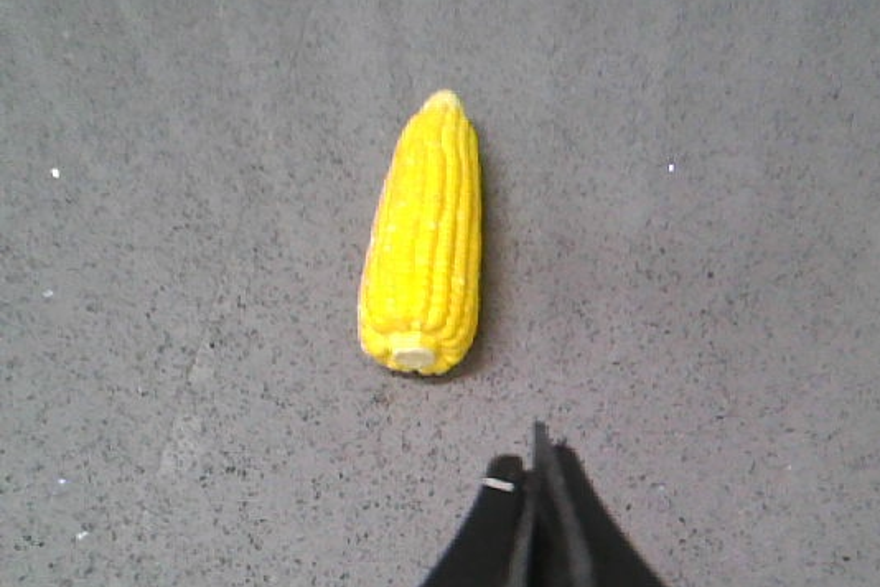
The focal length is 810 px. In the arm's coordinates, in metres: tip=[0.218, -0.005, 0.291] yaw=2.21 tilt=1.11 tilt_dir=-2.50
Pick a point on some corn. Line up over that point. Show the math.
Corn: pixel (419, 287)
Spot straight below the gripper: below the picture
Error right in the picture ~ -0.049 m
Error up in the picture ~ 0.175 m
Picture right, in the arm's axes = (cos(yaw), sin(yaw)) = (cos(2.21), sin(2.21)) = (-0.597, 0.803)
Picture up, in the arm's axes = (-sin(yaw), cos(yaw)) = (-0.803, -0.597)
Move = error right * picture right + error up * picture up = -0.049 * (-0.597, 0.803) + 0.175 * (-0.803, -0.597) = (-0.111, -0.144) m
New position = tip + move = (0.218, -0.005) + (-0.111, -0.144) = (0.107, -0.149) m
Length of the move = sqrt((-0.111)**2 + (-0.144)**2) = 0.182 m
Lined up before moving (within 0.02 m)? 0.182 >= 0.02, so no
